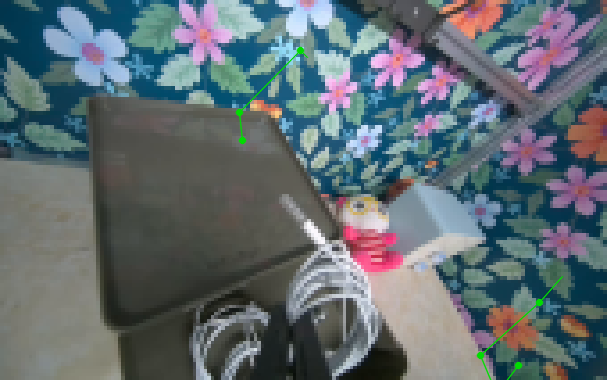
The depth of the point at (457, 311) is 22.5 inches.
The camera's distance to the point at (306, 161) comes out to 20.5 inches.
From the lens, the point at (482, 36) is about 14.5 inches away.
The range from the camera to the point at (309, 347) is 2.7 inches.
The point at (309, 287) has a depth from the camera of 3.5 inches.
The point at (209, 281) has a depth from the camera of 5.9 inches.
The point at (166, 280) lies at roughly 5.5 inches from the camera.
